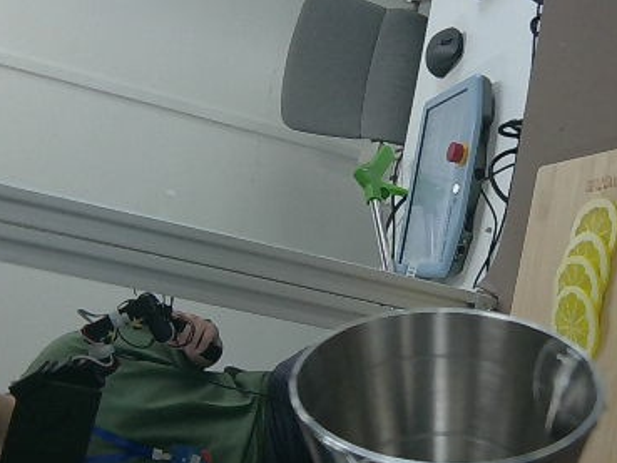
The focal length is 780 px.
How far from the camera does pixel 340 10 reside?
2.344 meters

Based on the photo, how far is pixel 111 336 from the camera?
4.275 feet

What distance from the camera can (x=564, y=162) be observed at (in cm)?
62.5

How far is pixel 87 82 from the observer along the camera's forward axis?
101.15 inches

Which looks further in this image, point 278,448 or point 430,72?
point 278,448

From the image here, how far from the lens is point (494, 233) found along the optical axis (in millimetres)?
987

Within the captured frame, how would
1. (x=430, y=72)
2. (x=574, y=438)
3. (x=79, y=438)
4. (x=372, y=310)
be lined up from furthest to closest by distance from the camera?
(x=430, y=72) > (x=79, y=438) > (x=372, y=310) > (x=574, y=438)

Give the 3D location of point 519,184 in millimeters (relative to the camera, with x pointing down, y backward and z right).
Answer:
(-45, -734, 203)

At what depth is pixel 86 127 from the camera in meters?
2.557

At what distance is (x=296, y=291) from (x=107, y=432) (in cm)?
113.8

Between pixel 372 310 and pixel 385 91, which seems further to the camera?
pixel 385 91

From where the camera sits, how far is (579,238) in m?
0.559

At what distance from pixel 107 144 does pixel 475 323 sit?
249.9 cm

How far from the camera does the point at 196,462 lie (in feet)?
5.340

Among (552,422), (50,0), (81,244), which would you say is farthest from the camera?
(50,0)

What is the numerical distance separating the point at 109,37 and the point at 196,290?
2.133 m

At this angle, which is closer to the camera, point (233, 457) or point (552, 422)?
point (552, 422)

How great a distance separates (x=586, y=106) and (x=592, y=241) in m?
0.154

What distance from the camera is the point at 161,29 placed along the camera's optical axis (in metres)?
2.639

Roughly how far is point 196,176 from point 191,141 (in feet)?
0.386

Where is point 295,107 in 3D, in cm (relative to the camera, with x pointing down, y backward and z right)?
(-36.2, -229.0, -3.8)

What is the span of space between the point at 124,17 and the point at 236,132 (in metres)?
0.515

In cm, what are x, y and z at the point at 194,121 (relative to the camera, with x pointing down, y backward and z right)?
(-36.7, -263.4, -37.5)
